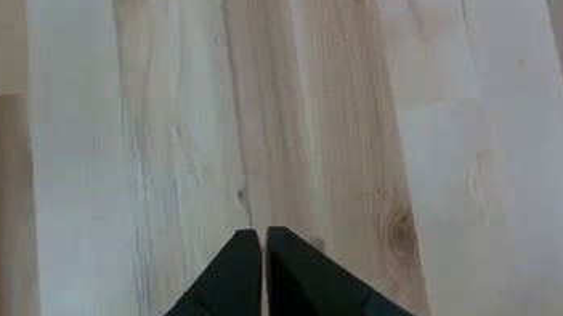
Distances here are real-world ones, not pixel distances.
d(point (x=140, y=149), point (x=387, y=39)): 133 mm
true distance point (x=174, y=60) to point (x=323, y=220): 104 mm
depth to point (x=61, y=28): 243 mm
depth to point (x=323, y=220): 245 mm
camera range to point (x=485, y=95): 268 mm
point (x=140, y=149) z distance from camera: 238 mm
